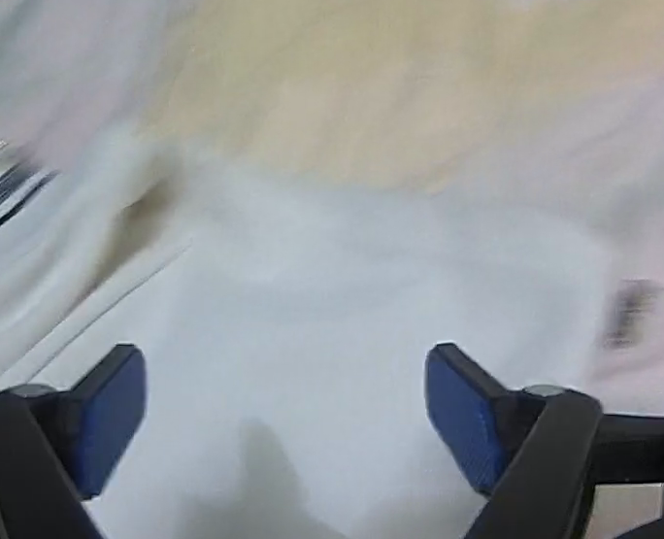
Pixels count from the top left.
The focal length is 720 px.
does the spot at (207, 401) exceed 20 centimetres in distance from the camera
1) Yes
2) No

1) Yes

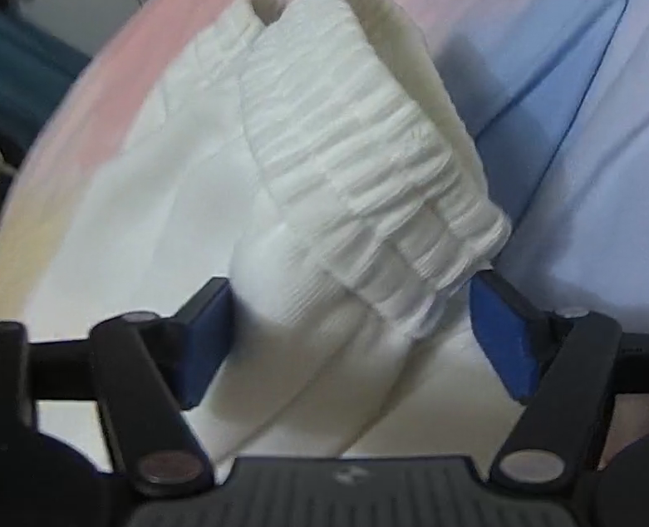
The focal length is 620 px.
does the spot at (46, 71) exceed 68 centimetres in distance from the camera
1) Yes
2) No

1) Yes

